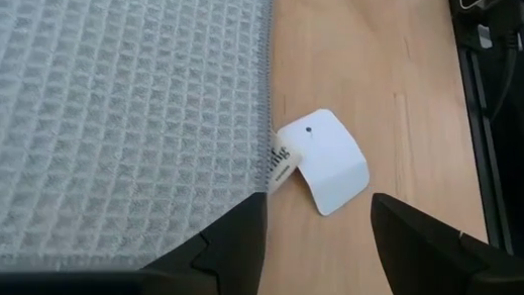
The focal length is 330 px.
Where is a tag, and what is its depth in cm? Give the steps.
Position in the image: (285, 155)
Endpoints: (271, 163), (297, 165)
Apparent size = sqrt((297 - 271)^2 + (165 - 163)^2) = 26 px
True size ≈ 1.2 cm
Depth = focal length * true size / apparent size = 330 * 1.2 / 26 = 15.2 cm
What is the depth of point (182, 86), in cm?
13.9
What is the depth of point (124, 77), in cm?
13.0
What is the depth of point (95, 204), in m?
0.113
